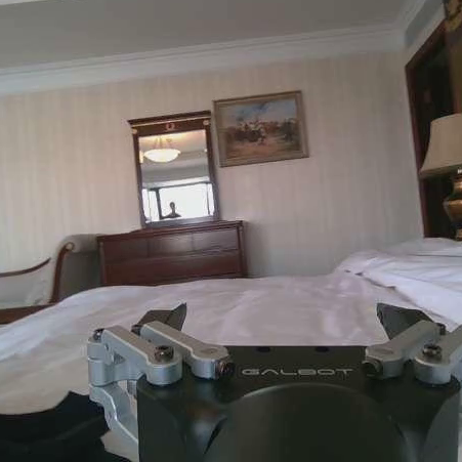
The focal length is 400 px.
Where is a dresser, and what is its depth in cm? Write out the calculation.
Position in the image: (171, 254)
Endpoints: (100, 261), (243, 248)
Span in pixels = √((243 - 100)² + (261 - 248)²) = 144 px
Physical span ≈ 110.3 cm
Distance = focal length × physical span / span in pixels = 400 × 110.3 / 144 = 306.4 cm
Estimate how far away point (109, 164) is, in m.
3.55
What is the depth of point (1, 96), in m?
3.56
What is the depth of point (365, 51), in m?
3.56
